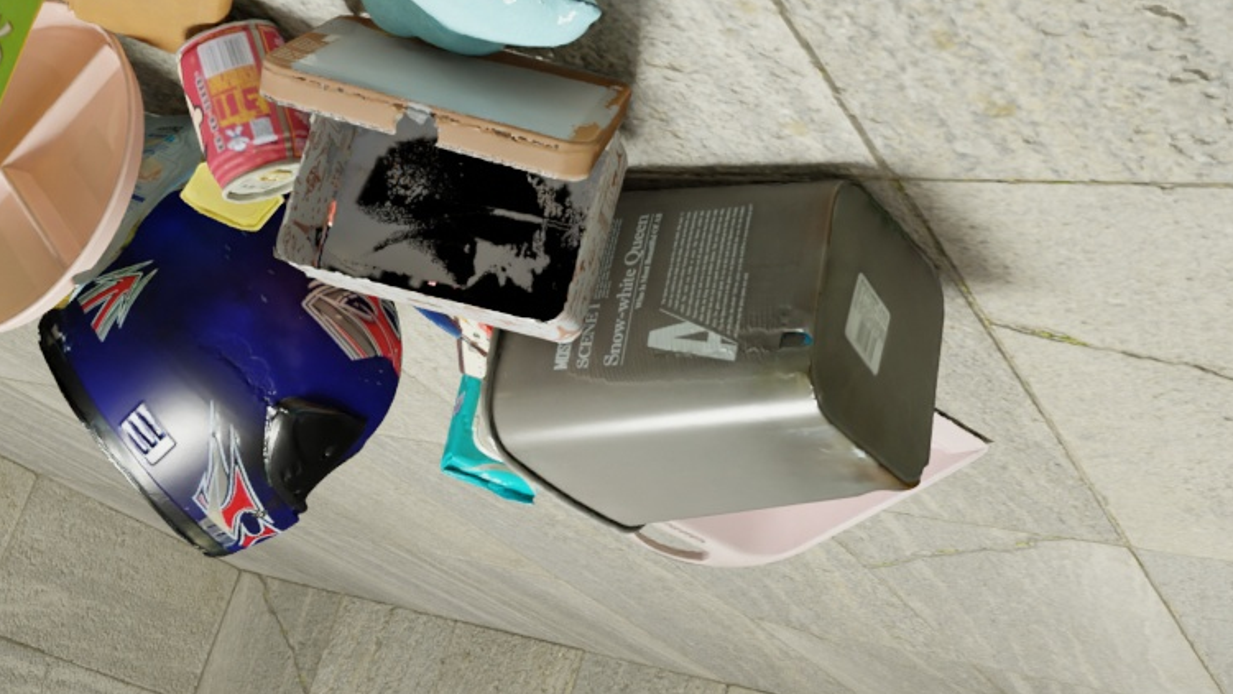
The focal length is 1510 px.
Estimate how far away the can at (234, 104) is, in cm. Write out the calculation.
Edge pixels: (222, 23), (272, 197)
Real size ≈ 10.8 cm
Size in the image = √((272 - 222)² + (197 - 23)²) = 181 px
Distance = focal length × real size / size in the image = 1510 × 10.8 / 181 = 90.1 cm
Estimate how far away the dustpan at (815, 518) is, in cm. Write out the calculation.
Edge pixels: (673, 557), (984, 438)
Real size ≈ 27.3 cm
Size in the image = √((984 - 673)² + (557 - 438)²) = 333 px
Distance = focal length × real size / size in the image = 1510 × 27.3 / 333 = 123.8 cm
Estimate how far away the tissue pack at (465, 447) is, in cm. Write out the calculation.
Edge pixels: (463, 373), (525, 503)
Real size ≈ 13.0 cm
Size in the image = √((525 - 463)² + (503 - 373)²) = 144 px
Distance = focal length × real size / size in the image = 1510 × 13.0 / 144 = 136.3 cm
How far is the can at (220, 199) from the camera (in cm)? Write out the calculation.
Edge pixels: (180, 195), (285, 199)
Real size ≈ 6.9 cm
Size in the image = √((285 - 180)² + (199 - 195)²) = 105 px
Distance = focal length × real size / size in the image = 1510 × 6.9 / 105 = 99.2 cm
